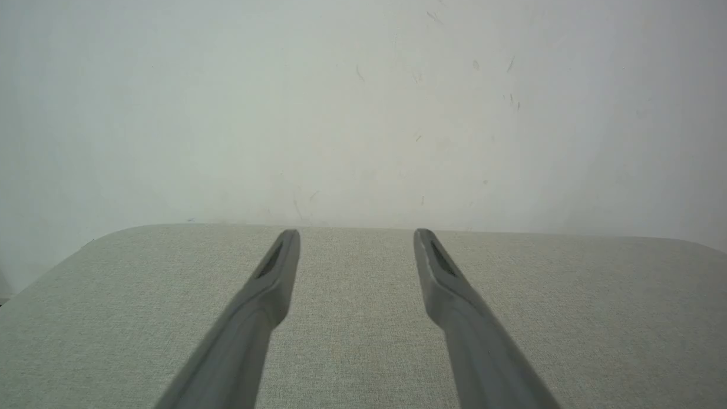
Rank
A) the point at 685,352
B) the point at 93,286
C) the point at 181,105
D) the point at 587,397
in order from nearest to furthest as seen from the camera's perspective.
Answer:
the point at 587,397 → the point at 685,352 → the point at 93,286 → the point at 181,105

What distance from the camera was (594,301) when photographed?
31.0cm

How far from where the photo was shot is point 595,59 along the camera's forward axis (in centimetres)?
48.5

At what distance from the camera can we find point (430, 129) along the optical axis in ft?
1.74

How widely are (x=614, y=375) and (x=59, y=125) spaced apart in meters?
0.85

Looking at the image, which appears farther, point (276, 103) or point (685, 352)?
point (276, 103)

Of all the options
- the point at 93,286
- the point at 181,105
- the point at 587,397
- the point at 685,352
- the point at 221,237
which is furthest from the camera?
the point at 181,105

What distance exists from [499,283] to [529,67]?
1.260 feet

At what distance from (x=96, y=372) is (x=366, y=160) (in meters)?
0.45

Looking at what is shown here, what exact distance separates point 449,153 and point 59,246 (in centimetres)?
86.6

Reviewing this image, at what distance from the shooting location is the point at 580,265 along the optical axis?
38.0 cm

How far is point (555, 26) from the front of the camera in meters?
0.46

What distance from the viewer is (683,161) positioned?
584mm

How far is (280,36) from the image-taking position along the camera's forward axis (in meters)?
0.45

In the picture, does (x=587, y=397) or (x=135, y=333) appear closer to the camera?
(x=587, y=397)

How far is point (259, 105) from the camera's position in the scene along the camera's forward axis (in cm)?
49.9

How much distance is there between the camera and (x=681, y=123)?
54.4 cm

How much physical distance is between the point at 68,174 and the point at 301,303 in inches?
23.58

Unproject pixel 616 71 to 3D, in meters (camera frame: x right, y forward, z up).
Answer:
(0.454, 0.495, 0.240)

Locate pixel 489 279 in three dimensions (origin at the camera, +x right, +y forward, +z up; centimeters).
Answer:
(14.5, 33.6, -8.7)

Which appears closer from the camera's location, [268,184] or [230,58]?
[230,58]

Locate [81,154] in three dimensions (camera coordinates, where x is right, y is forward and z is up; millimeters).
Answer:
(-534, 533, 94)

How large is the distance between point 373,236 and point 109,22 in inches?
20.82
